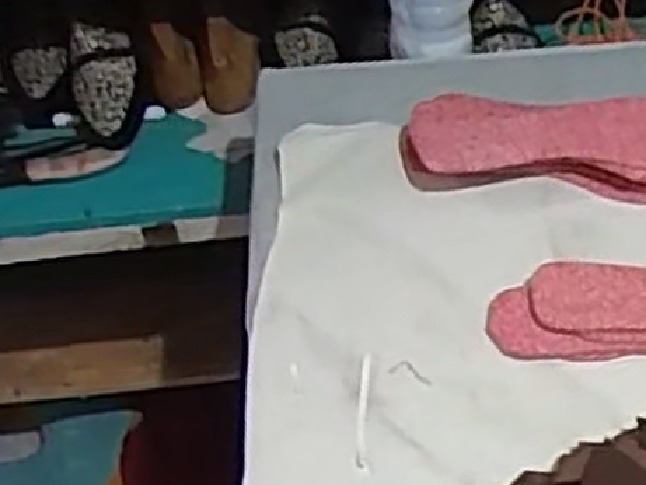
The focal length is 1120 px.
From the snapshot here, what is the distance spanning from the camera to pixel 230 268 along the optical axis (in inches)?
61.26

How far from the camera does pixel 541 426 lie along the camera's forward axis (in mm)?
689

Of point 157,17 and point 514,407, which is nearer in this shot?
point 514,407

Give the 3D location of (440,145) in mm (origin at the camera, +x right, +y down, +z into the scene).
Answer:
(91, -75, 866)

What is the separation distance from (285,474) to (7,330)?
3.385 feet

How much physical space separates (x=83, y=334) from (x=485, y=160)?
3.086 feet

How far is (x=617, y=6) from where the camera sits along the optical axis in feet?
4.016

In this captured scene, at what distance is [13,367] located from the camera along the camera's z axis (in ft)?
5.056

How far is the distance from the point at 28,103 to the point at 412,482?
72.8 centimetres

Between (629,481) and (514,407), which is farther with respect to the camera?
(514,407)

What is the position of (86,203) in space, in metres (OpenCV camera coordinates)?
(-0.243, -0.039, 1.159)

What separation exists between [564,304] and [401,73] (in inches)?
13.08

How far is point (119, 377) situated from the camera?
1.535m

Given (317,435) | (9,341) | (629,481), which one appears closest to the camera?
(629,481)

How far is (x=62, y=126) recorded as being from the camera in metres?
1.218

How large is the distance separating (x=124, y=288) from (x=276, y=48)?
50.8 centimetres

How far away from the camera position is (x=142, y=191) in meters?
1.152

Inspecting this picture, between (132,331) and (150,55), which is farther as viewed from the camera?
(132,331)

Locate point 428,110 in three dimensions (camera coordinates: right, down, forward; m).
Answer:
(0.082, -0.103, 0.870)

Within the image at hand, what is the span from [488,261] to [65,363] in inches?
34.83

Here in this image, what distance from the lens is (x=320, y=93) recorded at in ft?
3.247

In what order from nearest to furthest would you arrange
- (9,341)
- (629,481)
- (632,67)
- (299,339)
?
1. (629,481)
2. (299,339)
3. (632,67)
4. (9,341)

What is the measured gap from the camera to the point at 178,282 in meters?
1.572
